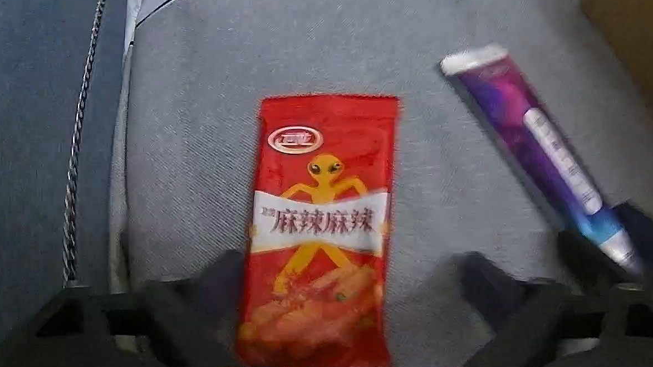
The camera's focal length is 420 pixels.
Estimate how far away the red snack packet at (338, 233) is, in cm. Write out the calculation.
Real span ≈ 5.3 cm
Endpoints: (250, 231), (388, 235)
Span in the image = sqrt((388 - 250)^2 + (235 - 231)^2) = 138 px
Distance = focal length * real span / span in the image = 420 * 5.3 / 138 = 16.1 cm
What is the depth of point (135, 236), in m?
0.161
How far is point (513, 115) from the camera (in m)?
0.183
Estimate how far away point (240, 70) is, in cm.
19.9
